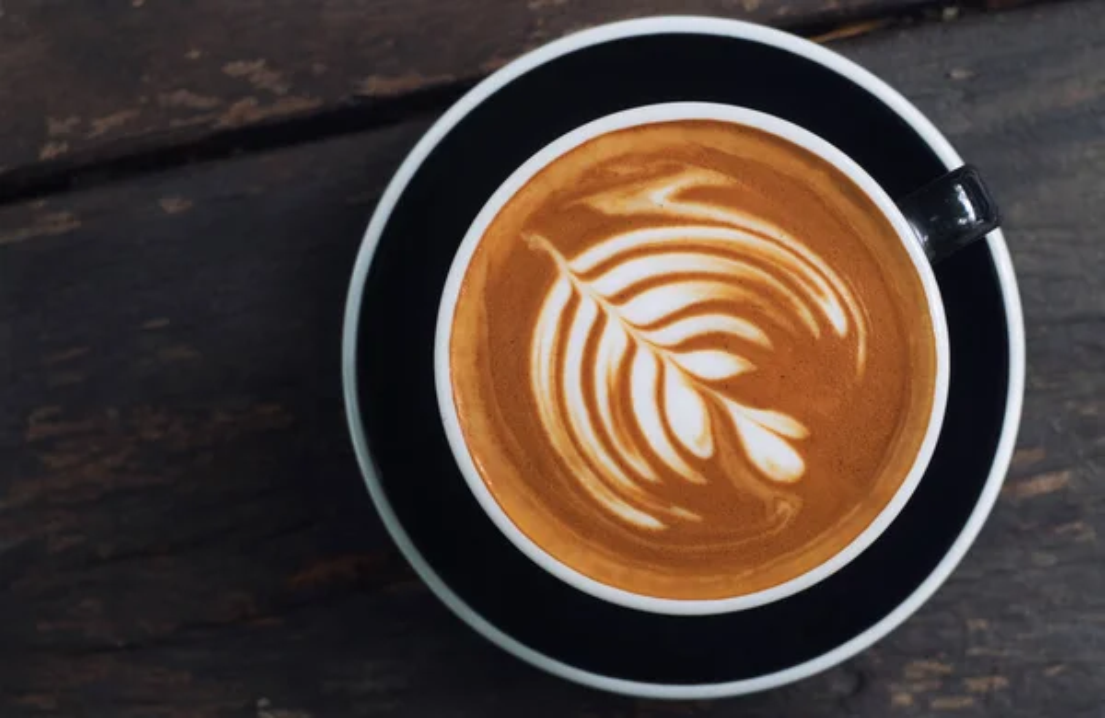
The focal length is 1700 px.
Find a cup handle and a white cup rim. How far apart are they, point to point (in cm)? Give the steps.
Cup handle: pixel (951, 212), depth ≈ 34.9 cm
White cup rim: pixel (645, 120), depth ≈ 34.7 cm
Offset in the image plane ≈ 6.6 cm
Depth offset = 34.9 − 34.7 = 0.2 cm
Distance = √(offset in the image plane² + depth offset²) = √(6.6² + 0.2²) = 6.6 cm
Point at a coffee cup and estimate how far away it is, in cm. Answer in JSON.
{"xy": [700, 352], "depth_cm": 35.1}
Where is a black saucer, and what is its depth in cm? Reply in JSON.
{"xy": [422, 439], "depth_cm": 37.5}
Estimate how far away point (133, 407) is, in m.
0.399
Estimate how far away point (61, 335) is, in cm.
40.1
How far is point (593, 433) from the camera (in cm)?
35.4
